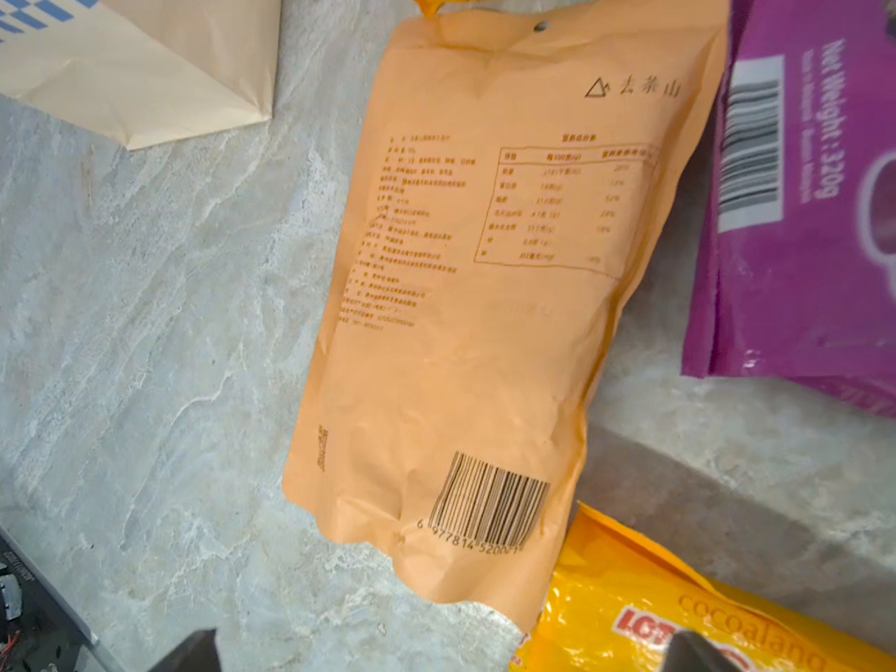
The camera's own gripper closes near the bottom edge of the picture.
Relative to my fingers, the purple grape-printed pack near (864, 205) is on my right.
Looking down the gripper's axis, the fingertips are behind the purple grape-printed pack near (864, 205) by 7.6 cm.
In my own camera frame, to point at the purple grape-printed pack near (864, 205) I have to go up.
